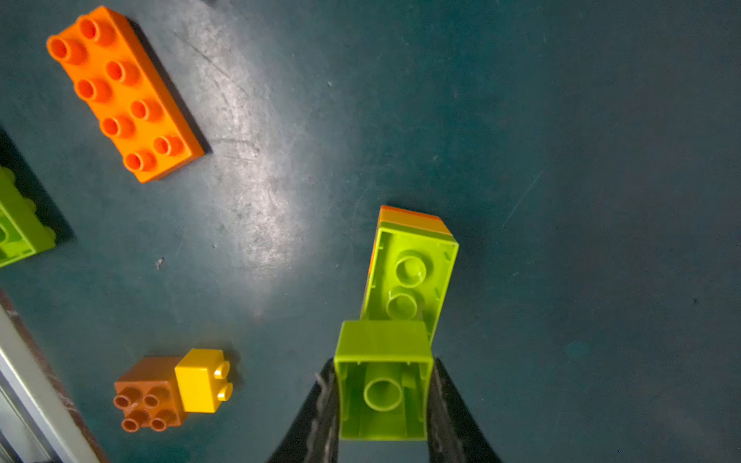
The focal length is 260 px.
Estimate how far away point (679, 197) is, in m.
0.14
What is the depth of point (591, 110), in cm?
13.2
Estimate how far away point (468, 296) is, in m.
0.16
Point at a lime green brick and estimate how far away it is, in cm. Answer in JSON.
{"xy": [384, 354], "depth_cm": 8.6}
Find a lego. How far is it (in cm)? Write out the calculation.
Position in the image: (96, 49)
Edges: (95, 116), (158, 74)
Apparent size = √((158 − 95)² + (116 − 74)²) = 76 px
True size ≈ 3.4 cm
Distance from the camera = focal length × true size / apparent size = 260 × 3.4 / 76 = 11.6 cm
